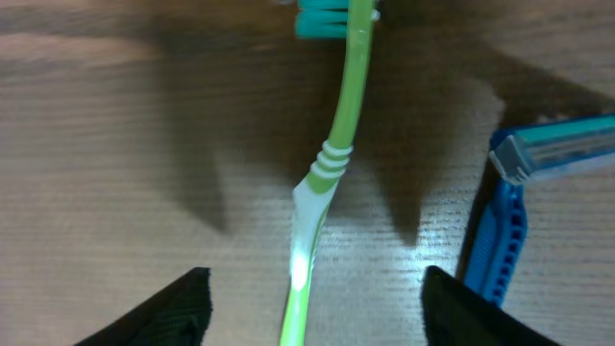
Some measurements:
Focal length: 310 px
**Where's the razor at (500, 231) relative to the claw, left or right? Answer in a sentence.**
To line up with the razor at (500, 231), the gripper must shift right.

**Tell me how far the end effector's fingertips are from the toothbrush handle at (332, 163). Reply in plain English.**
Distance from the fingertips to the toothbrush handle at (332, 163): 0.038 m.

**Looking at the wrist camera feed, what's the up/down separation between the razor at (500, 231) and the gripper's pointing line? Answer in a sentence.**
From the hand camera's perspective, the razor at (500, 231) is offset from the gripper centerline by 0.015 m up.

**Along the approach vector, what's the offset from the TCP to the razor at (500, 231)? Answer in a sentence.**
To be level with the razor at (500, 231), the gripper must still advance 0.006 m.

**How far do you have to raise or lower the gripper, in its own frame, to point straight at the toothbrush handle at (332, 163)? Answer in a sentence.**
The TCP, moving up or down in the gripper frame to center on the toothbrush handle at (332, 163), needs to go 0.036 m up.

